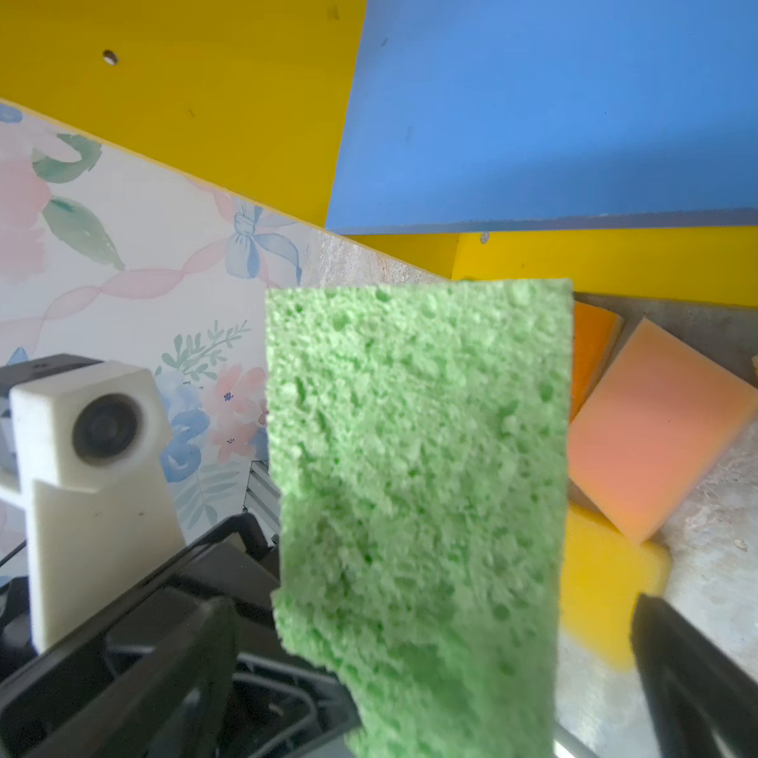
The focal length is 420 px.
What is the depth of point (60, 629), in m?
0.14
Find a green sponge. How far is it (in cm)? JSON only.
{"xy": [422, 380], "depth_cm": 8.3}
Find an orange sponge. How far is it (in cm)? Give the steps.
Pixel: (666, 412)
Opposite edges: (599, 507), (705, 357)
Span in pixels = √((705 − 599)² + (507 − 357)²) = 184 px
Actual span ≈ 10.0 cm
Distance = focal length × actual span ÷ span in pixels = 420 × 10.0 ÷ 184 = 22.8 cm
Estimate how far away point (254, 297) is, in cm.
64.8
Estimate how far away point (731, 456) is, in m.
0.24
